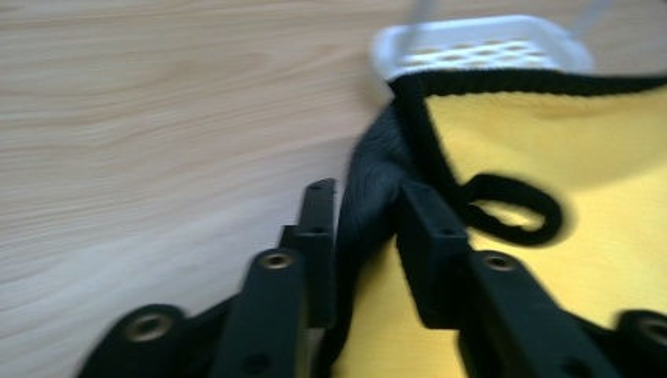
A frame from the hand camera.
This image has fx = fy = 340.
Checking the surface at (x=573, y=232) against the surface at (x=27, y=117), the farther from the camera turns out to be the surface at (x=573, y=232).
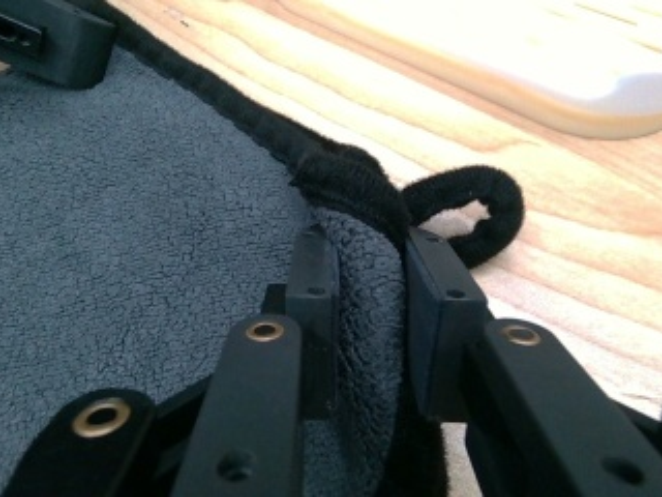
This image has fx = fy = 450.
Checking the surface at (x=536, y=203) against the surface at (x=112, y=232), the farther from the camera turns out to be the surface at (x=536, y=203).
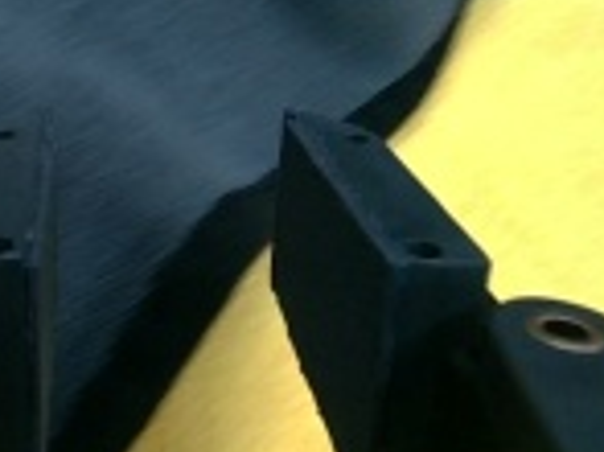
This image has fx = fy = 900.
Checking the surface at (x=211, y=63) against the surface at (x=515, y=154), the farther from the camera turns out to be the surface at (x=515, y=154).
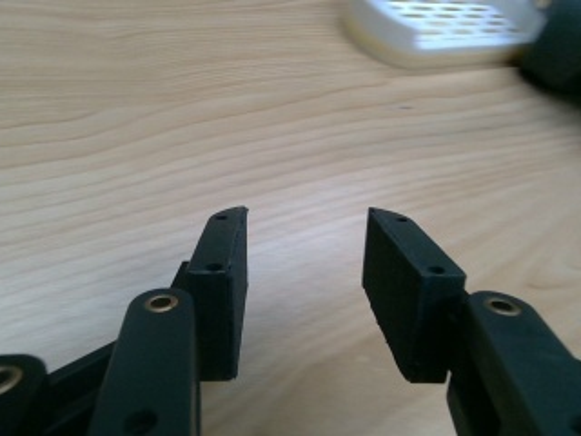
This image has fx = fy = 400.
Checking the surface at (x=278, y=35) against the surface at (x=216, y=244), the farther from the camera turns out to be the surface at (x=278, y=35).
